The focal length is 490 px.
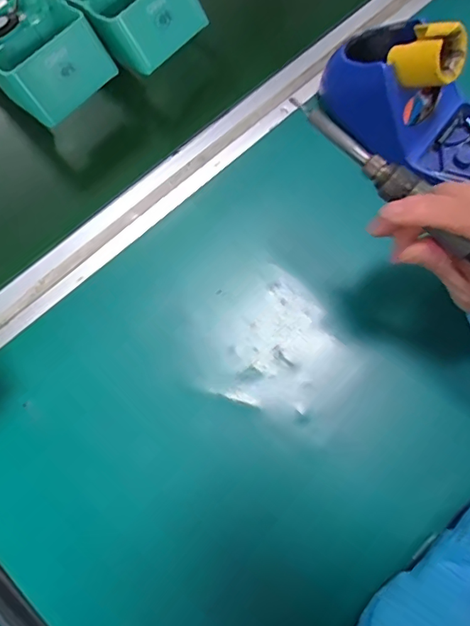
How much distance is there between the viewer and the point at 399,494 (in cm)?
47.9

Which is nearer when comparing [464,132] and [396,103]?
[396,103]

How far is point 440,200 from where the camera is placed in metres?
0.254

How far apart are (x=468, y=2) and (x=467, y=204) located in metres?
0.271

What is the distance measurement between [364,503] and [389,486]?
35 mm

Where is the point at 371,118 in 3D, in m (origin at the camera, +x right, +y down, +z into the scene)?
(0.104, -0.148, 0.380)

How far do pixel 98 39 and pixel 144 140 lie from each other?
0.265ft

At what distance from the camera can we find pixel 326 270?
440mm

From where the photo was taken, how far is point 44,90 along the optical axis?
0.389m

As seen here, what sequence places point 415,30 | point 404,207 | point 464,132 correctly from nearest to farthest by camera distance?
point 404,207 < point 415,30 < point 464,132

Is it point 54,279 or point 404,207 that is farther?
point 54,279

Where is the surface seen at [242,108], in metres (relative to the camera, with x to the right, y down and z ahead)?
(0.007, -0.172, 0.420)

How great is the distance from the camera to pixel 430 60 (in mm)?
322

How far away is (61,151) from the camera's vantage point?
42.2cm

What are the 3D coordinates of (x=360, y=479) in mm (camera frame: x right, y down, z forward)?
(129, 171, 499)

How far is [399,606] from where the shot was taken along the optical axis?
25.3cm

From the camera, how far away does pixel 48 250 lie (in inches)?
15.57

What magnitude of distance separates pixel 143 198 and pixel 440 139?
242mm

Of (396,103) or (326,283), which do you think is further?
(326,283)

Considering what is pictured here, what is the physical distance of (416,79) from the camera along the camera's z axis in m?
0.344

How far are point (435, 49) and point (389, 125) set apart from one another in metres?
0.062

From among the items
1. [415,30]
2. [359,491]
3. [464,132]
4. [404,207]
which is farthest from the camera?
[359,491]

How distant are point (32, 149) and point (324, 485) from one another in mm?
429
